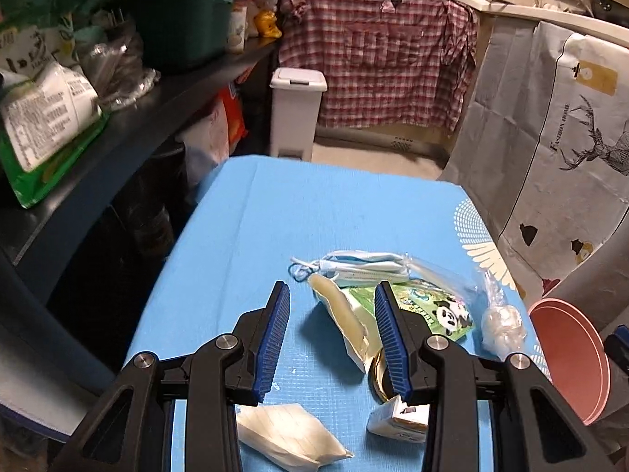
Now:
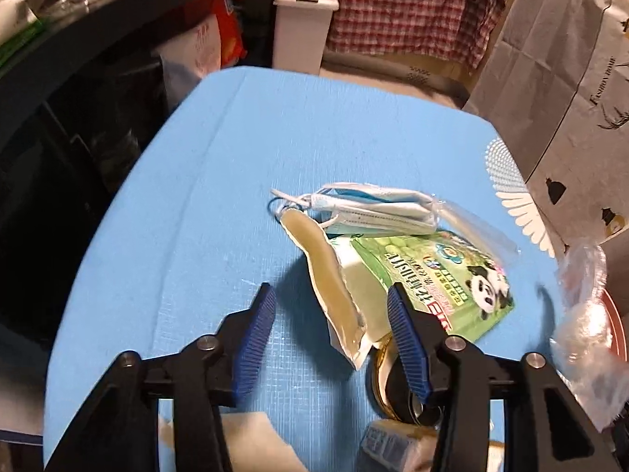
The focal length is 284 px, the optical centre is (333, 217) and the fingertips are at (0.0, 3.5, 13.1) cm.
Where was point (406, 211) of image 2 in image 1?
[386, 267]
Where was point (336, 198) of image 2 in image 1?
[337, 262]
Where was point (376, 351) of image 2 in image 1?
[374, 358]
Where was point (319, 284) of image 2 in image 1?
[338, 318]
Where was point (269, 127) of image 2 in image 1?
[281, 210]
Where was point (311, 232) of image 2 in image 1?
[327, 284]
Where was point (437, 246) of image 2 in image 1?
[410, 290]
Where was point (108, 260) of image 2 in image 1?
[170, 308]
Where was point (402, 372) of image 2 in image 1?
[391, 371]
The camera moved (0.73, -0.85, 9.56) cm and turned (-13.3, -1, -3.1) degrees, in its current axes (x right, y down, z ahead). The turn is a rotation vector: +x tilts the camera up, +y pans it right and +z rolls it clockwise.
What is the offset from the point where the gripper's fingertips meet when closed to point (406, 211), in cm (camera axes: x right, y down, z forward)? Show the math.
In image 1: (386, 267)
Lens distortion: small
With the camera's turn undone = (386, 267) rotated by (13.3, 1, 3.1) degrees = (389, 204)
Parallax in x = 389 - 406 = -17 px
Pixels from centre = 389 - 333 = 56 px
Depth = (focal length · move right - pixels from centre · move ahead) / parallax = (284 · 0.73 - 56 · 9.56) / (-17) = (207.32 - 535.36) / (-17) = -328.04 / (-17) = 19.3 cm
Right of the camera = (x - centre x) · depth / focal length = (406 - 333) · 19.3 / 284 = 5.0 cm
Down from the camera = (y - centre y) · depth / focal length = (211 - 217) · 19.3 / 284 = -0.4 cm
Offset = (right, down, depth) - fingertips = (5.0, -0.4, 19.3) - (0.0, 3.5, 13.1) = (5.0, -3.9, 6.2) cm
Would closing now pinch that exact spot? no
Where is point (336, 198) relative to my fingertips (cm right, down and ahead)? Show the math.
In image 1: (337, 262)
Lens distortion: small
With the camera's turn undone = (337, 262) rotated by (13.3, 1, 3.1) degrees = (341, 196)
Parallax in x = 341 - 336 = 5 px, too small to triangulate
Estimated depth ≈ 20.3 cm
Right of the camera = (x - centre x) · depth / focal length = (336 - 333) · 20.3 / 284 = 0.2 cm
Down from the camera = (y - centre y) · depth / focal length = (198 - 217) · 20.3 / 284 = -1.4 cm
Offset = (right, down, depth) - fingertips = (0.2, -1.4, 20.3) - (0.0, 3.5, 13.1) = (0.2, -4.9, 7.2) cm
Would closing now pinch that exact spot? no
